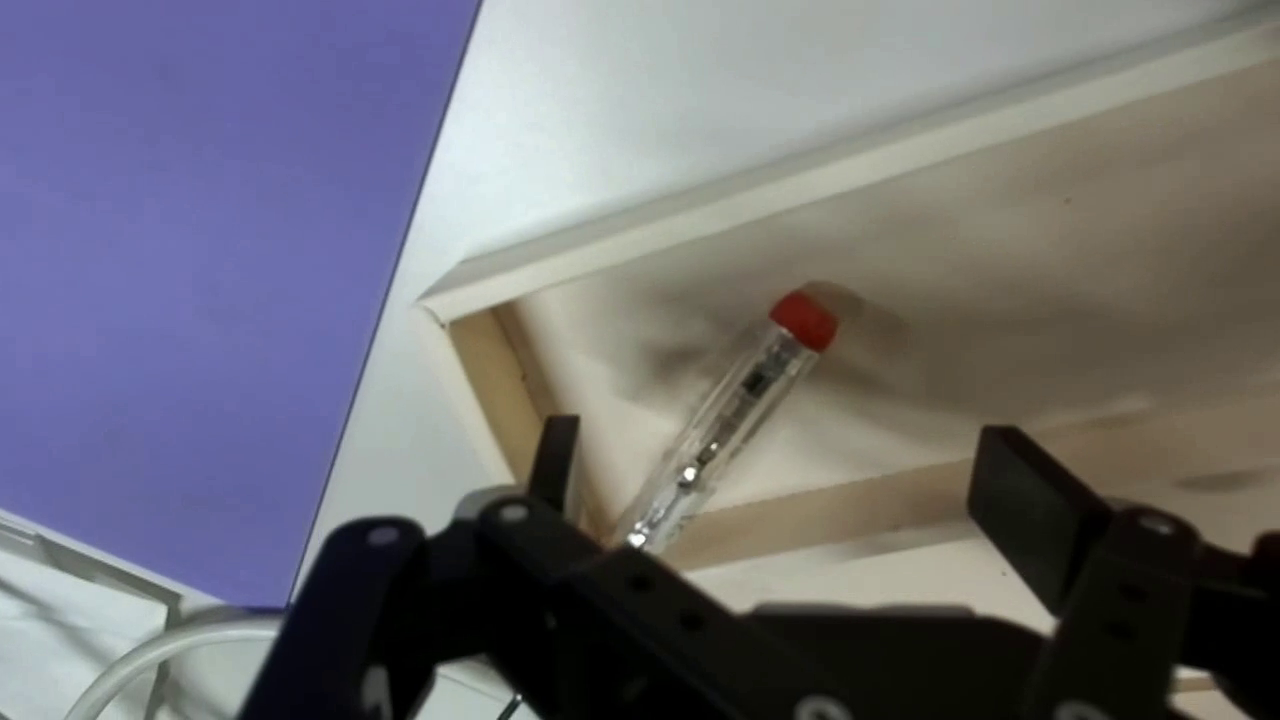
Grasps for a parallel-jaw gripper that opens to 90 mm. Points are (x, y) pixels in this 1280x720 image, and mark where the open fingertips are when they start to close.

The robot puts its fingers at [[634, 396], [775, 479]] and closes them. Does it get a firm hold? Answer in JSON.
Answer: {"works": true}

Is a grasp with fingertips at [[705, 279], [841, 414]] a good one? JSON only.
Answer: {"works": true}

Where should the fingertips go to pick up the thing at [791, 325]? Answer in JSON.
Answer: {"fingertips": [[670, 374], [784, 448]]}

